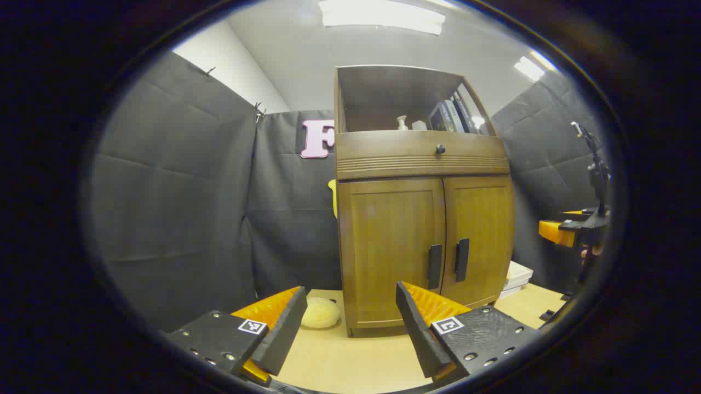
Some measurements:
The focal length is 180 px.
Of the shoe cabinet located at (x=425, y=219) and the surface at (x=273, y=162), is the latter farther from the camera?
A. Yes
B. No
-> A. Yes
